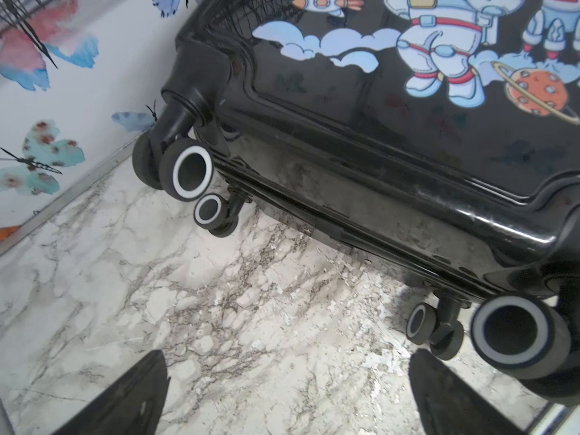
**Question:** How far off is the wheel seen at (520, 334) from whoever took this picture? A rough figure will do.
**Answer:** 17 centimetres

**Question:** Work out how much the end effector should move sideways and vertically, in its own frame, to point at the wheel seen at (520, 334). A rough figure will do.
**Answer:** right 16 centimetres; down 5 centimetres

